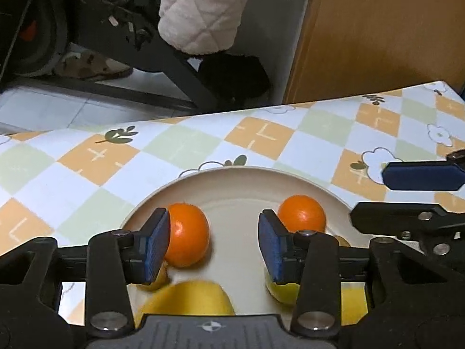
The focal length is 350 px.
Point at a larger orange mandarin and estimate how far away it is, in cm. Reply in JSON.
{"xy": [190, 230], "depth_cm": 22.4}
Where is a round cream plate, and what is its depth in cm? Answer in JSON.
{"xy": [232, 196], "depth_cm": 27.4}
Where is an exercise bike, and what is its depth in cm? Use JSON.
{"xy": [22, 18], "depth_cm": 91.4}
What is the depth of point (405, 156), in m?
0.35
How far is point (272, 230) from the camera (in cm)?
12.7
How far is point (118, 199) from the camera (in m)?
0.28
